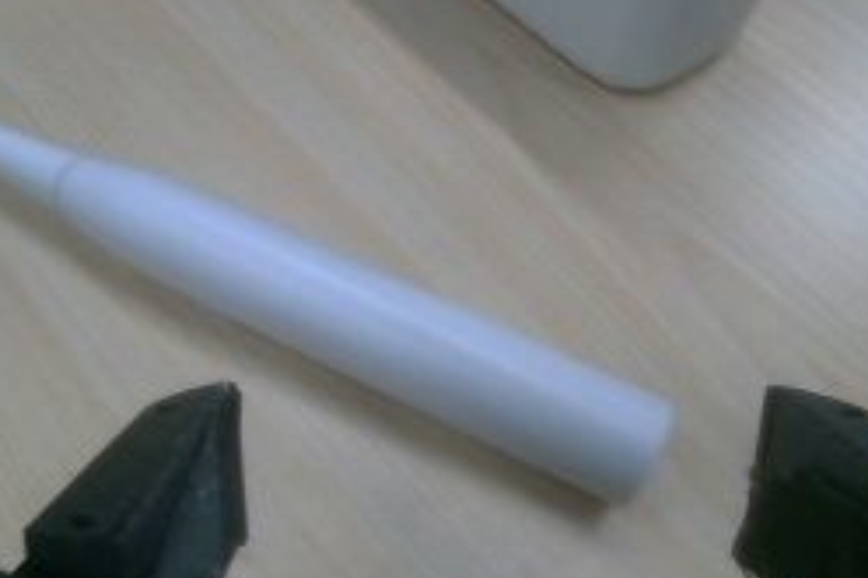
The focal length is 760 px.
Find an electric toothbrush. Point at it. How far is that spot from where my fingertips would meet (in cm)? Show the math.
Where the fingertips would meet: at (485, 422), depth ~ 11.2 cm
Electric toothbrush: at (351, 317), depth ~ 17.1 cm
Forward = object depth - fingertip depth = 17.1 - 11.2 = 5.9 cm
Right of the fingertips ~ -2.5 cm
Down from the fingertips ~ -2.0 cm
Total distance = sqrt(forward**2 + right**2 + down**2) = sqrt(5.9**2 + (-2.5)**2 + (-2.0)**2) = 6.7 cm
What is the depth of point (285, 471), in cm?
17.4
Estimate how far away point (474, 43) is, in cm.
23.8
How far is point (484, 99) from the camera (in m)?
0.23
